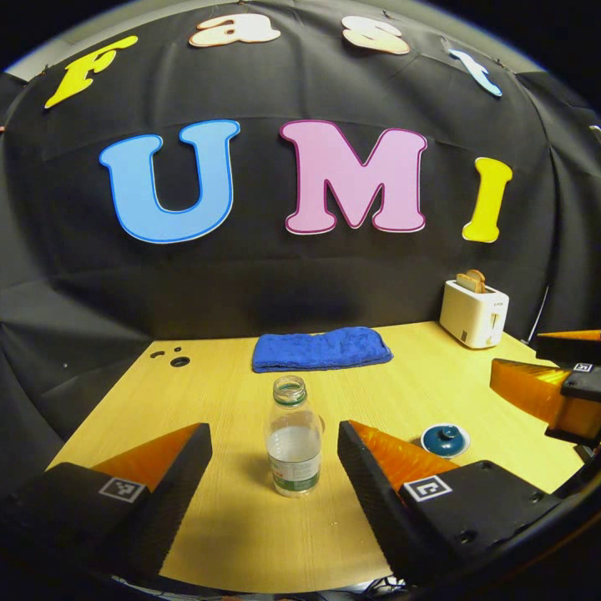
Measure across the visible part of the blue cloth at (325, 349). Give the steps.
Actual span ≈ 31.9 cm
Edges: (253, 356), (384, 344)
Span in the image = √((384 − 253)² + (356 − 344)²) = 132 px
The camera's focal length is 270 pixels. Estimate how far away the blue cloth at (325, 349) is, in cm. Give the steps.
Depth = focal length × actual span / span in the image = 270 × 31.9 / 132 = 65.2 cm
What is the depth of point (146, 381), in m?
0.56
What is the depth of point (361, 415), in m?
0.42
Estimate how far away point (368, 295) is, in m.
0.68
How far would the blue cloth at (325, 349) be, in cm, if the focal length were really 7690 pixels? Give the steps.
Depth = focal length × actual span / span in the image = 7690 × 31.9 / 132 = 1858.4 cm
